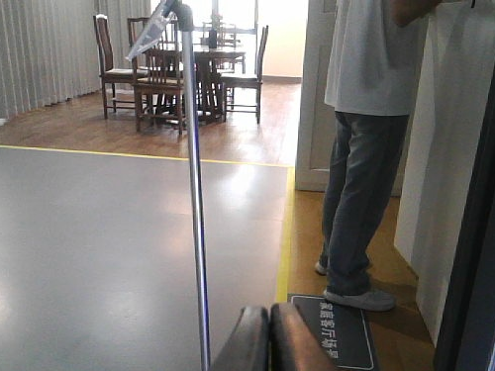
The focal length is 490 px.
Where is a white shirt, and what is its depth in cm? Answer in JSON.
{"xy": [374, 51], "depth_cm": 155.0}
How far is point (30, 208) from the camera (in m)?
2.814
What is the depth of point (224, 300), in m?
1.942
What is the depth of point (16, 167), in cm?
354.8
